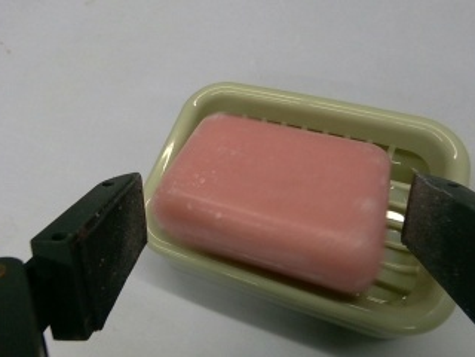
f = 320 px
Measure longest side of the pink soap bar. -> 79mm
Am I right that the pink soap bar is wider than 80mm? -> no
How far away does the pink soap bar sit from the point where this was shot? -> 112mm
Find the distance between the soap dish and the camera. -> 105mm
